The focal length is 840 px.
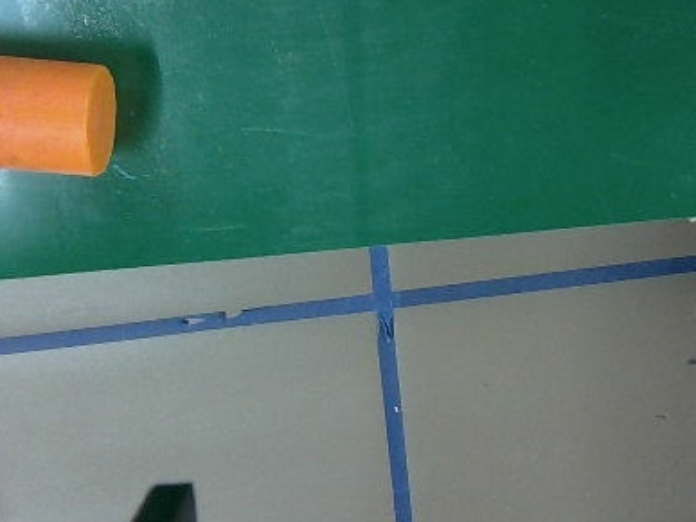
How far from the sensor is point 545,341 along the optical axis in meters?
0.479

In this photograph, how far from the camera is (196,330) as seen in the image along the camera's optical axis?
473mm

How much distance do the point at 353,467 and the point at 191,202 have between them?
0.212 metres

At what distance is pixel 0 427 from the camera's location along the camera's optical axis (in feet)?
1.617

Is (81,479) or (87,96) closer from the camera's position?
(87,96)

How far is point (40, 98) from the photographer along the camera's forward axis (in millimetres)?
331

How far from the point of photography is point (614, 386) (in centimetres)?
49.0

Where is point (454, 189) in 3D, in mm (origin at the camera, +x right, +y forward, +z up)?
(47, 371, 32)

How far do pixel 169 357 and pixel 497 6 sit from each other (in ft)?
0.869

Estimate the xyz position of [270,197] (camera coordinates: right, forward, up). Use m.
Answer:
(-0.034, 0.372, 0.028)

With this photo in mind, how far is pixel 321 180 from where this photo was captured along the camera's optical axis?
369mm

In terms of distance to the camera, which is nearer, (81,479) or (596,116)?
(596,116)

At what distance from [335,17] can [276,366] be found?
0.701 ft

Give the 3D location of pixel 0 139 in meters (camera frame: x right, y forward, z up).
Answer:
(-0.137, 0.335, 0.048)

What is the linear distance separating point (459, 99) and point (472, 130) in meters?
0.015

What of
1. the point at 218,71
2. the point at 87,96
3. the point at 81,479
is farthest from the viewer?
the point at 81,479

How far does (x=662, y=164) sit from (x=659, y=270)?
0.371 ft

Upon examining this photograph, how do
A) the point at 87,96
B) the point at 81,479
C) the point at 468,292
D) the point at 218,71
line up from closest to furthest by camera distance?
the point at 87,96
the point at 218,71
the point at 468,292
the point at 81,479

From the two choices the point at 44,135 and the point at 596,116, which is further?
the point at 596,116

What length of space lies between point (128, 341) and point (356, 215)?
173 millimetres

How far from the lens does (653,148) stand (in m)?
0.366

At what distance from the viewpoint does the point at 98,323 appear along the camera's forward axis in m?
0.471

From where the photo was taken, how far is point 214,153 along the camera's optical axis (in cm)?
36.6
